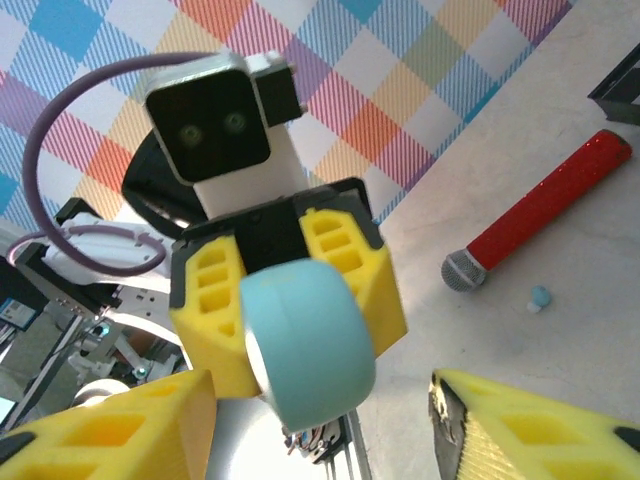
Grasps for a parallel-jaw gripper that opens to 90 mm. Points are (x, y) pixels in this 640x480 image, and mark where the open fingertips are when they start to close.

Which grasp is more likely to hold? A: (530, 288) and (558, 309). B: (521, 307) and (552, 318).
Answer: A

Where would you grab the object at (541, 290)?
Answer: [[526, 297], [558, 306]]

